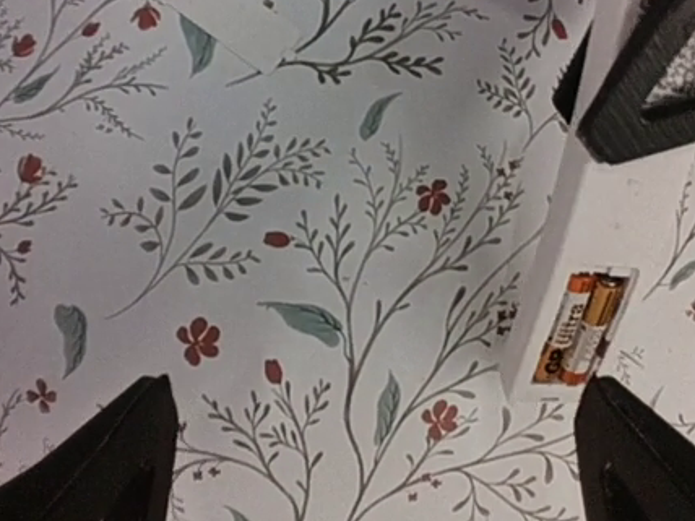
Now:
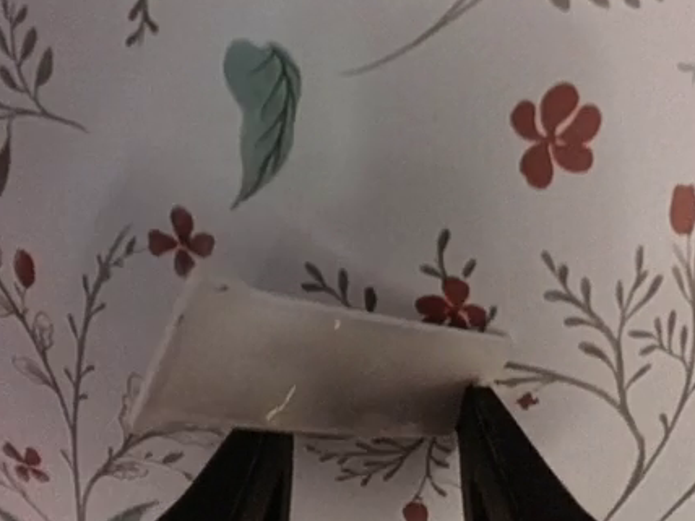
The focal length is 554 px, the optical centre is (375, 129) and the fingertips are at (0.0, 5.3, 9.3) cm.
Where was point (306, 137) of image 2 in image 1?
[91, 345]
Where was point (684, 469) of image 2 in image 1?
[330, 517]
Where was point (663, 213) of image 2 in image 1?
[261, 373]
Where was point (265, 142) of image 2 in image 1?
[74, 348]
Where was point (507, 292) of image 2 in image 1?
[189, 414]
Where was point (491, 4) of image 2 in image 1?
[163, 284]
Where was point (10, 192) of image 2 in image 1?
out of view
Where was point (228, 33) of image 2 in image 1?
[55, 301]
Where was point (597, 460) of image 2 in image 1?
[267, 508]
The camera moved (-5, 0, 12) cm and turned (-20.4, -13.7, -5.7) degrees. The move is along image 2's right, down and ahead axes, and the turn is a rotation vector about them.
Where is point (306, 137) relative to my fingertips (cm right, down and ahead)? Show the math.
Match in image 1: (91, 345)
Lens distortion: too large to triangulate
Estimated depth ≈ 9.1 cm
Right of the camera = (x − centre x) × depth / focal length = (306 − 375) × 9.1 / 554 = -1.1 cm
Down from the camera = (y − centre y) × depth / focal length = (137 − 129) × 9.1 / 554 = 0.1 cm
From the fingertips = (right, down, depth) − fingertips = (-1.1, 0.1, 9.1) − (0.0, 5.3, 9.3) = (-1.1, -5.2, -0.2) cm
Between the fingers? no
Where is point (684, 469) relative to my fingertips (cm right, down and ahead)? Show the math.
Match in image 1: (330, 517)
Lens distortion: too large to triangulate
Estimated depth ≈ 9.5 cm
Right of the camera ≈ 7.0 cm
Down from the camera ≈ 7.7 cm
From the fingertips = (right, down, depth) − fingertips = (7.0, 7.7, 9.5) − (0.0, 5.3, 9.3) = (7.0, 2.4, 0.2) cm
Between the fingers? no
